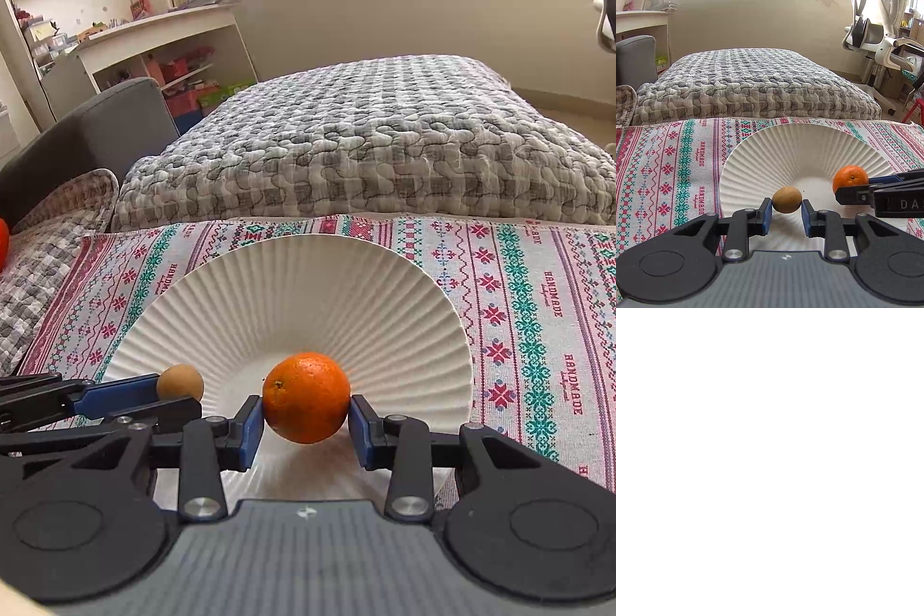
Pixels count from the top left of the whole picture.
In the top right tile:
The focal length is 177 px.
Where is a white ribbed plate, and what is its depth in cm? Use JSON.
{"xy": [806, 147], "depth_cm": 24.3}
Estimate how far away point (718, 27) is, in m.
1.199
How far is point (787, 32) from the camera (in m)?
1.421
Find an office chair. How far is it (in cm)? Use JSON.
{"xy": [881, 45], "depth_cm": 83.2}
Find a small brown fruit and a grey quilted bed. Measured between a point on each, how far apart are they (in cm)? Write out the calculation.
Small brown fruit: pixel (787, 199), depth ≈ 15.0 cm
Grey quilted bed: pixel (754, 83), depth ≈ 31.4 cm
Difference in the image plane ≈ 19.5 cm
Depth difference = 31.4 - 15.0 = 16.4 cm
Straight-line distance = √(difference in the image plane² + depth difference²) = √(19.5² + 16.4²) = 25.5 cm
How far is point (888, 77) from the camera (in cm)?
155.9
